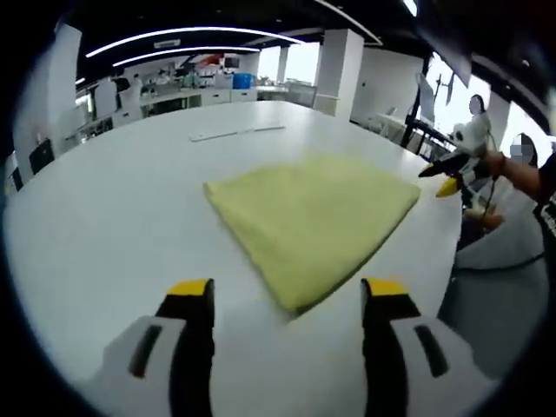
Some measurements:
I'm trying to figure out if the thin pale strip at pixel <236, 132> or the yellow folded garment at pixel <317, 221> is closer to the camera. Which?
The yellow folded garment
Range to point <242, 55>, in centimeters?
538.8 centimetres
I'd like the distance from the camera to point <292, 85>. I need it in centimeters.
250.4 centimetres
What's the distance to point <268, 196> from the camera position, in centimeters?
25.9 centimetres
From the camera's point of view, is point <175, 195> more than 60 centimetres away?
No
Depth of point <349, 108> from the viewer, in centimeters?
414.3 centimetres
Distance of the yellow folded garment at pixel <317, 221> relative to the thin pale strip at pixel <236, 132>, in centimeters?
38.7 centimetres
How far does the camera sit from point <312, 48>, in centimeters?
418.9 centimetres
